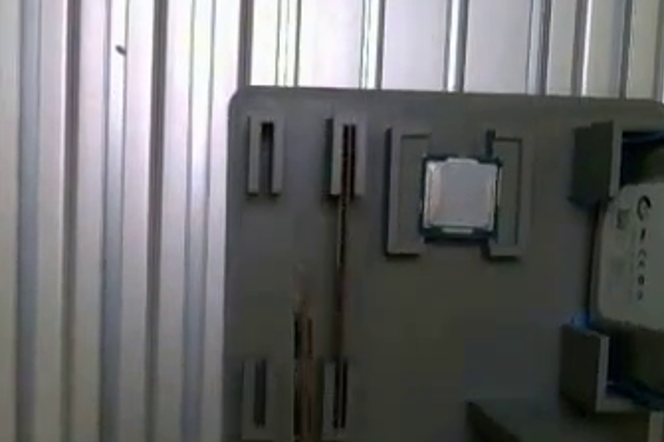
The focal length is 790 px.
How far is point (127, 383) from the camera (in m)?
0.37
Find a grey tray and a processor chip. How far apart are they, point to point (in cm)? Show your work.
Grey tray: pixel (403, 316), depth ≈ 36.4 cm
Processor chip: pixel (462, 197), depth ≈ 35.0 cm
Offset across the image ≈ 5.9 cm
Depth offset = 36.4 - 35.0 = 1.4 cm
Straight-line distance = √(offset across the image² + depth offset²) = √(5.9² + 1.4²) = 6.1 cm
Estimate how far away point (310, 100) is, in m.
0.35
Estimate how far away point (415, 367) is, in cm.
36.7
